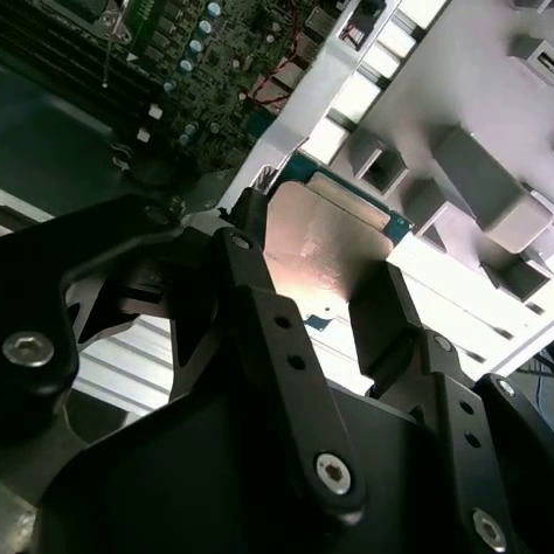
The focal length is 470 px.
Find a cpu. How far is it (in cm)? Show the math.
Pixel: (324, 242)
Opposite edges: (269, 203), (362, 276)
Span in the image = sqrt((362 - 269)^2 + (276 - 203)^2) = 118 px
Physical span ≈ 3.9 cm
Distance = focal length * physical span / span in the image = 470 * 3.9 / 118 = 15.5 cm
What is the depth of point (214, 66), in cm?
32.2
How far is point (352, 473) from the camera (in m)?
0.064
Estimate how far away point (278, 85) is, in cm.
30.3
